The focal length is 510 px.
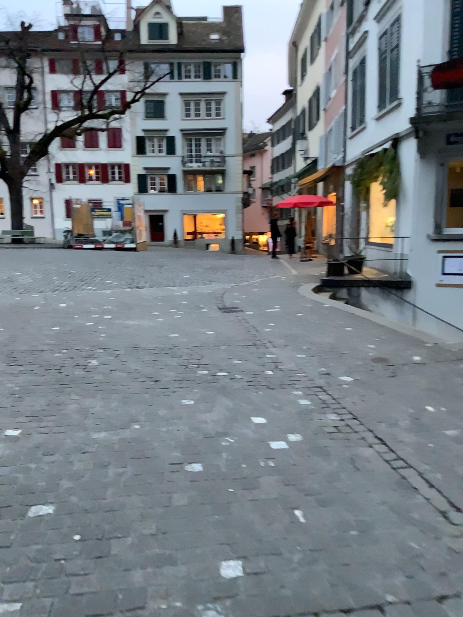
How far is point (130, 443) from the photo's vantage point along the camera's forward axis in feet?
9.85

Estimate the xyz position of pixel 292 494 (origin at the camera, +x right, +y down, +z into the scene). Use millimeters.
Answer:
(296, 930, 2469)

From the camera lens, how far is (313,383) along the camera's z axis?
13.9 ft

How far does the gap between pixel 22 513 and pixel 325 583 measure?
133 cm

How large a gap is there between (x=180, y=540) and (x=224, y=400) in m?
1.76

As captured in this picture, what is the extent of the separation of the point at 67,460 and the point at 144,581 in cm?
110

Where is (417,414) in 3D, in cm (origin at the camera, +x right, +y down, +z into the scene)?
(128, 78, 351)

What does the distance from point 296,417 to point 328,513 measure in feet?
3.93

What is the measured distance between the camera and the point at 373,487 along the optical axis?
2.56 metres

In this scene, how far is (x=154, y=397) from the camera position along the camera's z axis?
3.84 meters

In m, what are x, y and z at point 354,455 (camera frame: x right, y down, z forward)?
(0.70, 0.87, 2.91)

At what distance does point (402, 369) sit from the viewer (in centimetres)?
461

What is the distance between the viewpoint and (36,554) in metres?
1.97

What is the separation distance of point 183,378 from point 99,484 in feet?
6.10

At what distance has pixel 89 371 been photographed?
445cm

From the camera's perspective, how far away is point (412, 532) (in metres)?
2.17

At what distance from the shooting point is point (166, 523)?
219 cm
